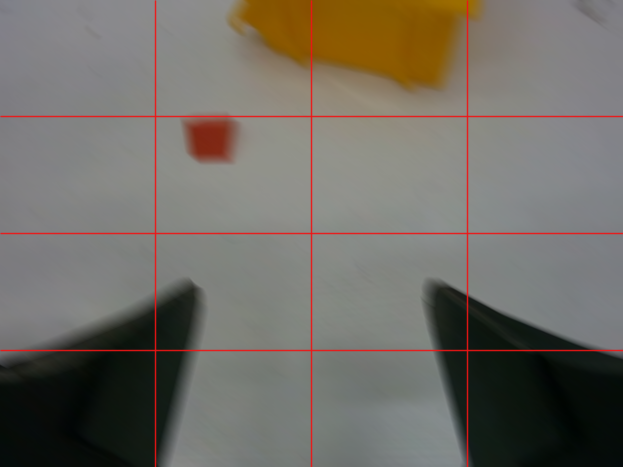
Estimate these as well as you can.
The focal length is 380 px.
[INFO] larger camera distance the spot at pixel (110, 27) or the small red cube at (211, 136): The spot at pixel (110, 27)
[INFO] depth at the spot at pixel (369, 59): 0.295 meters
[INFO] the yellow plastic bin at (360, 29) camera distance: 0.272 meters
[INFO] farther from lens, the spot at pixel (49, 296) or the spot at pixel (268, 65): The spot at pixel (268, 65)
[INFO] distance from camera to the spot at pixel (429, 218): 0.262 meters
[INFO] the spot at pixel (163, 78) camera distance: 0.329 meters
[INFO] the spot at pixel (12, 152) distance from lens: 0.323 meters
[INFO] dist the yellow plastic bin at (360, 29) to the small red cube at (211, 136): 0.134 meters
